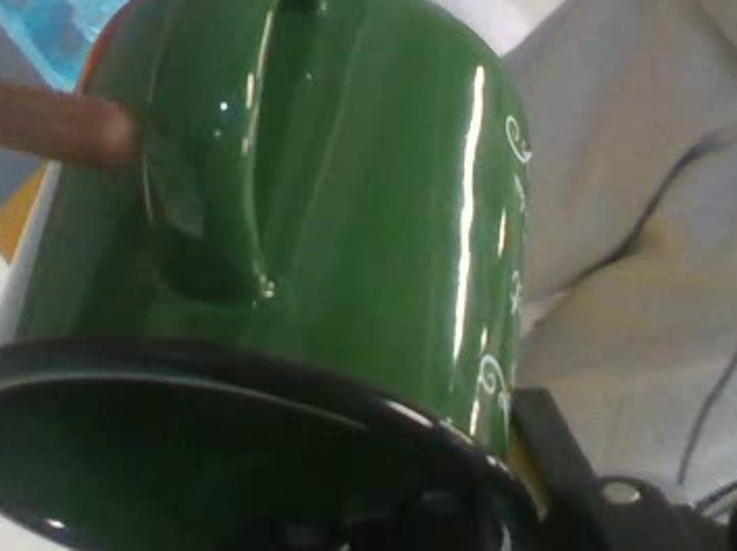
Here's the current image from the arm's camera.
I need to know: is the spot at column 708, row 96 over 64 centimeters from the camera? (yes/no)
yes
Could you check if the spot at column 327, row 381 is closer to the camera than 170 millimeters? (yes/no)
yes
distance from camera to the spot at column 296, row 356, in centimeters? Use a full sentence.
The depth of the spot at column 296, row 356 is 13.8 centimeters.
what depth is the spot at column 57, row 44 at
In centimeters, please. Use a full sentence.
The range from the camera to the spot at column 57, row 44 is 90.7 centimeters.
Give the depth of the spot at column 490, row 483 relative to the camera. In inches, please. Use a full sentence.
The camera sees the spot at column 490, row 483 at a depth of 5.7 inches.
